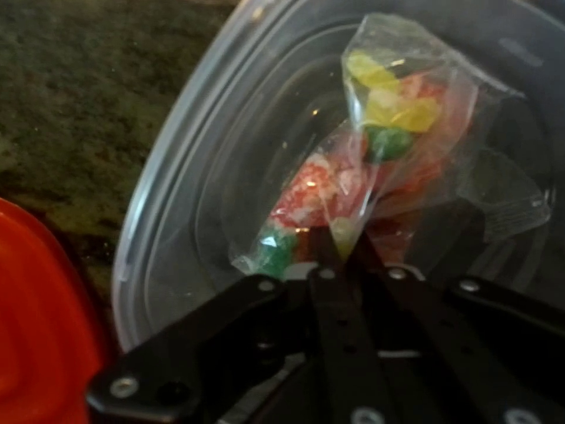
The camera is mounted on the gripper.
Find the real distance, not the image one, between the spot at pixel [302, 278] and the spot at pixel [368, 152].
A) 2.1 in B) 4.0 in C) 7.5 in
A
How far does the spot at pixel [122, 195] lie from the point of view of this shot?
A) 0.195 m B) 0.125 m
A
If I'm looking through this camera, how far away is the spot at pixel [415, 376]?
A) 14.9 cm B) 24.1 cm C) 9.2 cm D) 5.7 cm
C
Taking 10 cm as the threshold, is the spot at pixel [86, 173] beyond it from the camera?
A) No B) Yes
B
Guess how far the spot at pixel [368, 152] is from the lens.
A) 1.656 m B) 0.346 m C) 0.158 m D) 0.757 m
C
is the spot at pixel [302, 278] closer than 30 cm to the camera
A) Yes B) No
A
